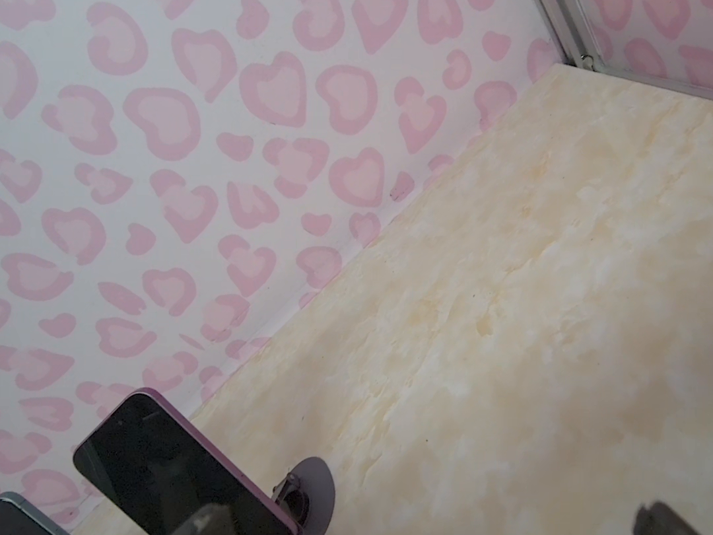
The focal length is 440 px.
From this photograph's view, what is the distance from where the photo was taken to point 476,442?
28.8cm

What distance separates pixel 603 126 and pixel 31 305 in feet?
2.143

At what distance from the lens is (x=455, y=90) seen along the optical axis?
1.753 ft

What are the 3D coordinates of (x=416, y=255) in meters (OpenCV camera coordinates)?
(0.069, -0.012, 0.473)

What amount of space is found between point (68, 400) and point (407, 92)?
577mm

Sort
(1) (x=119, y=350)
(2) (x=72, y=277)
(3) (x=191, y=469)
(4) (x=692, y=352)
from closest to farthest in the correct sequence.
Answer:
(4) (x=692, y=352)
(3) (x=191, y=469)
(2) (x=72, y=277)
(1) (x=119, y=350)

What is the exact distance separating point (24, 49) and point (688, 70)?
0.637 metres

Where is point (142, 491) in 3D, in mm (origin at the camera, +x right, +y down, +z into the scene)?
(-138, 140, 321)

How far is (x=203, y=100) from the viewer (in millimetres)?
510

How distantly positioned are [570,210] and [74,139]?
19.65 inches

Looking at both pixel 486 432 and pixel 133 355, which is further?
pixel 133 355

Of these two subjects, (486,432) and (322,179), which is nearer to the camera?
(486,432)

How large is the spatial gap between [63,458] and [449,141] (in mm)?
673

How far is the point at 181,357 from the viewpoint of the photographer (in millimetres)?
645

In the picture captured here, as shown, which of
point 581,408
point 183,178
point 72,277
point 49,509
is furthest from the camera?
point 49,509

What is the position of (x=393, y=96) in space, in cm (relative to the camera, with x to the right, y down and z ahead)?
(4.8, -18.9, 52.9)

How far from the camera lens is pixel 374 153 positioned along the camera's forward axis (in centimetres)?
55.5

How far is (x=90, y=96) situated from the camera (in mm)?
499

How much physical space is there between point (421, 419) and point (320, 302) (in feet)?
0.853

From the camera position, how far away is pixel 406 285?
458 mm

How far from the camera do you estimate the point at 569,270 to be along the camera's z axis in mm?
312

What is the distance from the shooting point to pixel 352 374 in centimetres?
43.3

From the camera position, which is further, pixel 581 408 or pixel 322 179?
pixel 322 179
